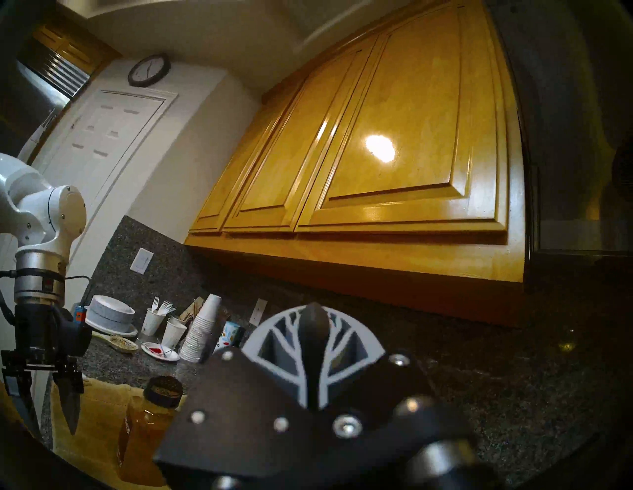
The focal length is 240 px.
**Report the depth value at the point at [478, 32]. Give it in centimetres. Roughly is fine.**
Close to 45 cm.

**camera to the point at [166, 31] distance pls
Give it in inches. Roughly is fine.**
It's 45 in away.

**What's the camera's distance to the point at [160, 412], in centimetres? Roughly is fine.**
It's roughly 29 cm from the lens.

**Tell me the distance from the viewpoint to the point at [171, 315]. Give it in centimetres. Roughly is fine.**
The depth is 112 cm.

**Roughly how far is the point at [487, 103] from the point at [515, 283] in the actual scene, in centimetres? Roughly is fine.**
Roughly 31 cm.

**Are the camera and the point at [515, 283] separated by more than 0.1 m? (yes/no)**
yes

